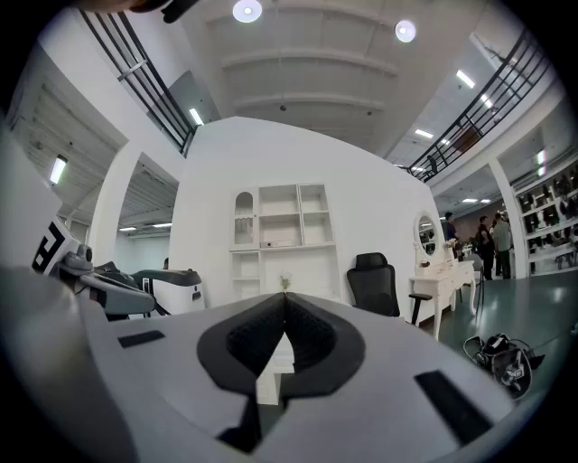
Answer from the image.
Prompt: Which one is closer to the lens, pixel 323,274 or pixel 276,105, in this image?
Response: Pixel 323,274 is closer.

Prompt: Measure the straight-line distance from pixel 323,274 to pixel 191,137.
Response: They're about 10.6 feet apart.

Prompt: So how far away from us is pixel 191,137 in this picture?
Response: About 6.6 feet.

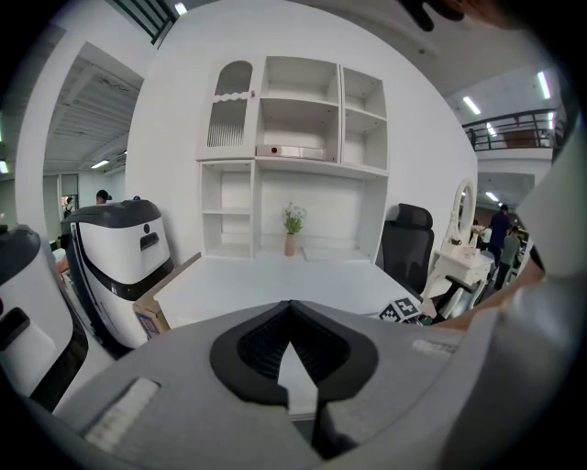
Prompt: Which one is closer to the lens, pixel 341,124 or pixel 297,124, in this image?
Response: Pixel 341,124 is closer.

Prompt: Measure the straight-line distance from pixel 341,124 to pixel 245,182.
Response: They're about 2.1 feet apart.

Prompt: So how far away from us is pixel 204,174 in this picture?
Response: About 2.0 feet.

